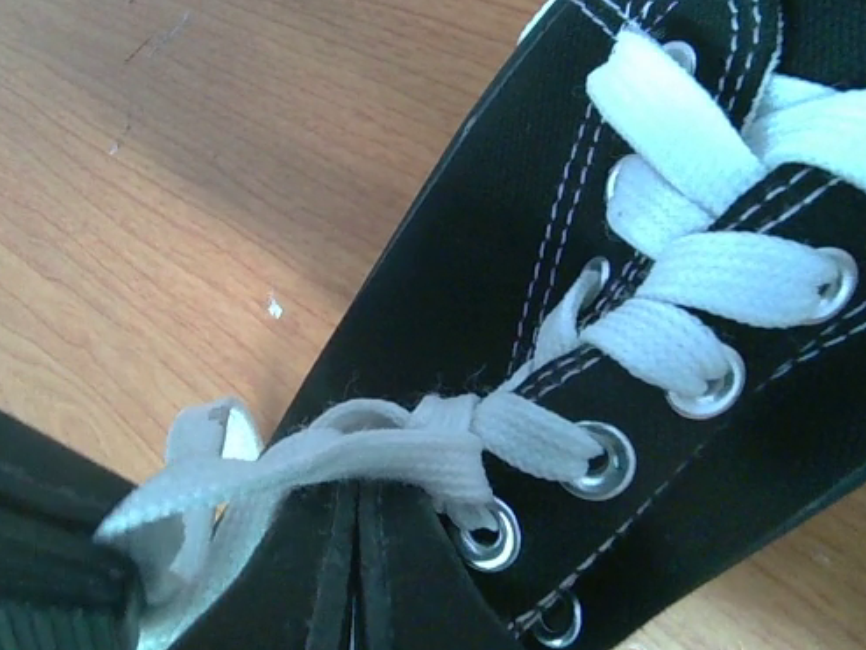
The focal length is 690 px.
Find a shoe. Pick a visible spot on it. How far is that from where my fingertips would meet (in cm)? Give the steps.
Where the fingertips would meet: pixel (364, 490), depth: about 9.5 cm
Shoe: pixel (649, 267), depth: about 8.7 cm
Ahead = object depth - fingertip depth = 8.7 - 9.5 = -0.8 cm
Right of the fingertips: about 3.6 cm
Down from the fingertips: about -3.1 cm
Total distance = sqrt(ahead^2 + right^2 + down^2) = sqrt((-0.8)^2 + 3.6^2 + (-3.1)^2) = 4.8 cm
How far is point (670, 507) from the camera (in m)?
0.090
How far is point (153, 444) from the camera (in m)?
0.195
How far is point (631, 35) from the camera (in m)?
0.091
